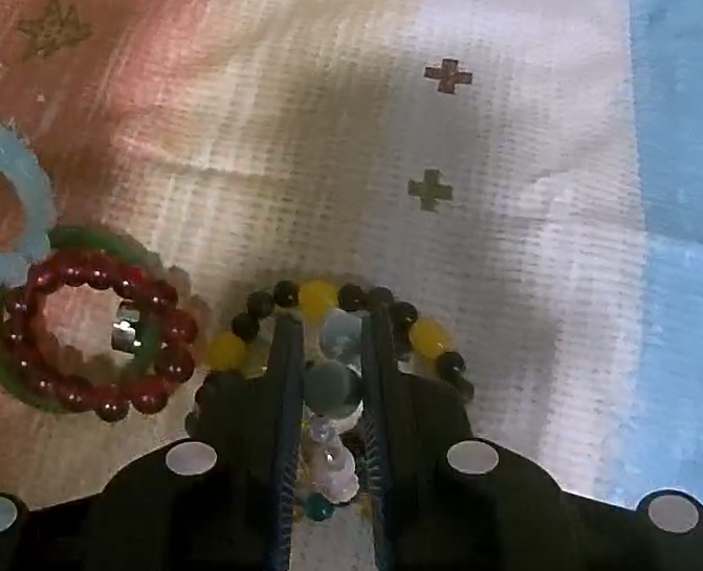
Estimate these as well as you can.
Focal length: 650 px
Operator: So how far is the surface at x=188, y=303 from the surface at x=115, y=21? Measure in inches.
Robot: Around 5.8 inches, point to point.
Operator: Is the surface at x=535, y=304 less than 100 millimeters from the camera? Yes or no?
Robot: no
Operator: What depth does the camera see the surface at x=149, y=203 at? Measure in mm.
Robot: 240 millimeters or so.
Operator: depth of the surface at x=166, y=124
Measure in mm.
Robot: It's 252 millimeters away.
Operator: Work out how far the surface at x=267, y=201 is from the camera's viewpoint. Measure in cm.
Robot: Somewhere near 24.0 centimeters.
